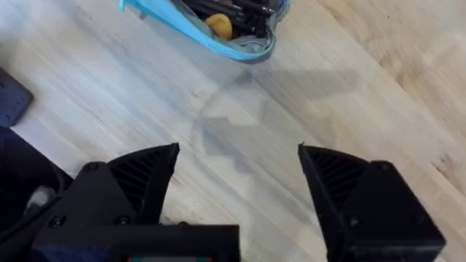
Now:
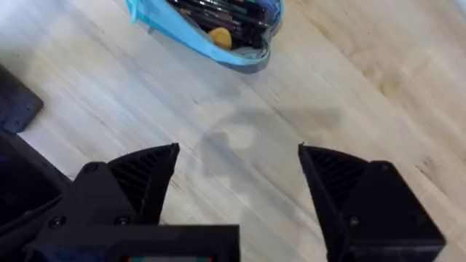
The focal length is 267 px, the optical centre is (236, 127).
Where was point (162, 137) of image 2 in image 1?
[160, 133]
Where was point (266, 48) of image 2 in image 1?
[270, 38]
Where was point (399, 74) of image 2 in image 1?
[420, 64]
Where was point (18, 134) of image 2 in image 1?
[11, 128]
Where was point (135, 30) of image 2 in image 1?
[125, 15]
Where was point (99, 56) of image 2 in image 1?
[88, 45]
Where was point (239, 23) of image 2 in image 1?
[241, 8]
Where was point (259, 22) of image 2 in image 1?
[263, 8]
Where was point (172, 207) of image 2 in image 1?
[173, 202]
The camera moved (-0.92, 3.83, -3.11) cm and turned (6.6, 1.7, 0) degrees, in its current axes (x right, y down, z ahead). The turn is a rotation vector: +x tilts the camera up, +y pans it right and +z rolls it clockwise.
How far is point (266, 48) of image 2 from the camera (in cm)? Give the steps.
Same point in image 1: (270, 38)
Lens distortion: small
With the camera's turn undone = (270, 38) rotated by (-6.6, -1.7, 0) degrees = (261, 71)
Shift in y = 71 - 48 = 23 px
Pixels from centre = 71 - 127 = -56 px
Depth = (focal length * move down - pixels from centre * move ahead) / shift = (267 * 3.83 - (-56) * (-3.11)) / 23 = (1022.61 - 174.16) / 23 = 848.45 / 23 = 36.9 cm
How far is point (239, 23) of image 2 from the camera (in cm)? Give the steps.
Same point in image 1: (241, 8)
Lens distortion: small
With the camera's turn undone = (241, 8) rotated by (-6.6, -1.7, 0) degrees = (233, 43)
Shift in y = 43 - 23 = 20 px
Pixels from centre = 43 - 127 = -84 px
Depth = (focal length * move down - pixels from centre * move ahead) / shift = (267 * 3.83 - (-84) * (-3.11)) / 20 = (1022.61 - 261.24) / 20 = 761.37 / 20 = 38.1 cm
